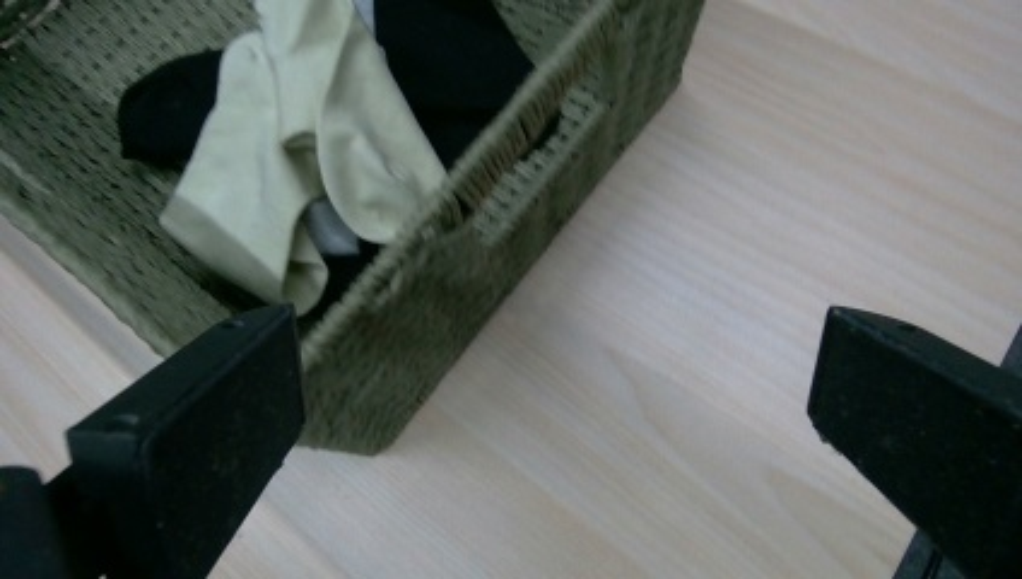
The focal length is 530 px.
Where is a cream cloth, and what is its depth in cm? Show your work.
Location: (309, 136)
Opposite edges: (231, 277), (376, 47)
Size in pixels = √((376 − 231)² + (277 − 47)²) = 272 px
Physical size ≈ 12.9 cm
Depth = focal length × physical size ÷ size in pixels = 530 × 12.9 ÷ 272 = 25.1 cm
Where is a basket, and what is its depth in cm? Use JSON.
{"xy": [437, 307], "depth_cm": 19.0}
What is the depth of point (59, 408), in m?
0.269
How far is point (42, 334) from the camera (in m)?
0.284
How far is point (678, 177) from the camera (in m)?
0.272
